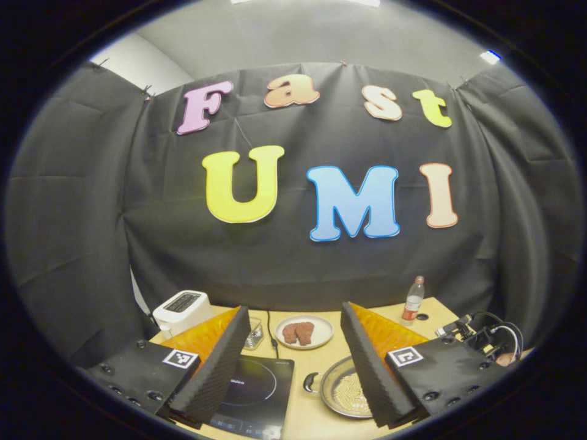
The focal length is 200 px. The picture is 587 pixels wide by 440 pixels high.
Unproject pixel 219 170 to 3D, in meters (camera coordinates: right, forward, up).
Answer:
(-0.315, 0.771, 0.243)

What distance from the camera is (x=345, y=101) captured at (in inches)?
28.83

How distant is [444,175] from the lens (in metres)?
0.688

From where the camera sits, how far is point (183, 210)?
2.555ft

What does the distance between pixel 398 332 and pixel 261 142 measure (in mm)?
843

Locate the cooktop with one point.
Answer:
[254,391]

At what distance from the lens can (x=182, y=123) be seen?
798mm

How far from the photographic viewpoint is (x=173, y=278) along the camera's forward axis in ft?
2.639

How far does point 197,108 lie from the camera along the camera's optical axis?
31.29 inches

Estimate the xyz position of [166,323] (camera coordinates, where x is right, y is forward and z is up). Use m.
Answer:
(-0.381, 0.413, -0.352)

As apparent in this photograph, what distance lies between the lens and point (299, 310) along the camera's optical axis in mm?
775

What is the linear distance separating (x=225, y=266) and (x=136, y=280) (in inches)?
26.39

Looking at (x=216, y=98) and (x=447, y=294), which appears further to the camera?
(x=216, y=98)

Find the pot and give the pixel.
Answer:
(343, 394)

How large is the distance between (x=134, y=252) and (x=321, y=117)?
4.055ft

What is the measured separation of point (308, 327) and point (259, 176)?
0.697 meters

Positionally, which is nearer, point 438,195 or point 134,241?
point 438,195

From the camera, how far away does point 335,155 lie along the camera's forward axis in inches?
29.44
